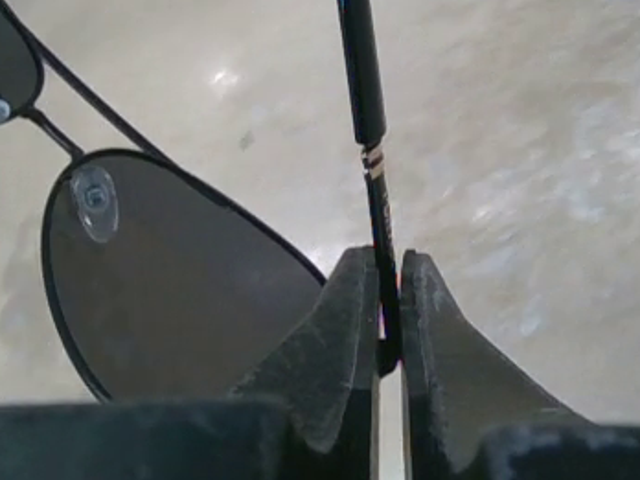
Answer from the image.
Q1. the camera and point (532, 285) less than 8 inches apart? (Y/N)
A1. N

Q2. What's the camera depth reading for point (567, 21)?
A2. 10.5 inches

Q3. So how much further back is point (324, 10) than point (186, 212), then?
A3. 6.4 inches

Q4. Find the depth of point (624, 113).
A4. 10.2 inches

